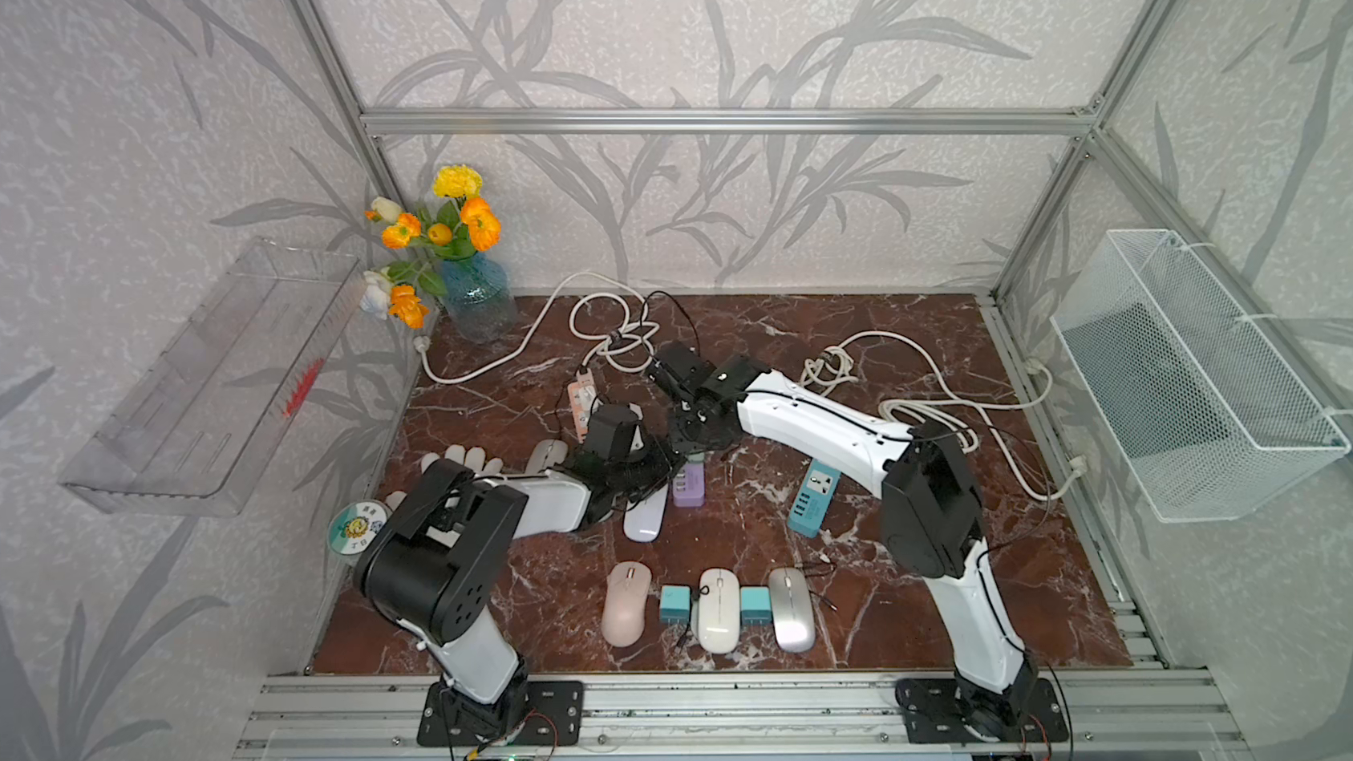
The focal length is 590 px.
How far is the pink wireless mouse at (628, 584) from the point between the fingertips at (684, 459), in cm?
20.7
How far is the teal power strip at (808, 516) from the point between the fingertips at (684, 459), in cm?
20.9
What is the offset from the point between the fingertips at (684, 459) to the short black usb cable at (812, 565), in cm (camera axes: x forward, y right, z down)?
-7.1, 19.0, 14.4
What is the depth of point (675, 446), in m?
0.810
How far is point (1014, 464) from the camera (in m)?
0.975
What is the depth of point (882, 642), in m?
0.809
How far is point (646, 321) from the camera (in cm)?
118.2
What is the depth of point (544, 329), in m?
1.180
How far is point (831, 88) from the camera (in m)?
0.946
